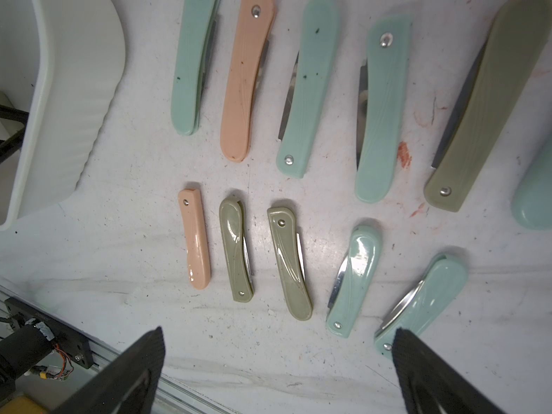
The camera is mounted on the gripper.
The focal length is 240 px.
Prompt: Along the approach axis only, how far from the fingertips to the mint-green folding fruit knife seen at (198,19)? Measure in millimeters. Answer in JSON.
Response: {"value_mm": 128}

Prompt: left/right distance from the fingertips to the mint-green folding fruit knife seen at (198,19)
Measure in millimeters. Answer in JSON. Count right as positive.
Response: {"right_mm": -53}

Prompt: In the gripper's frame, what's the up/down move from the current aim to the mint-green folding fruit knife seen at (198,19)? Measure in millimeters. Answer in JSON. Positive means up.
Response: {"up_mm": 123}

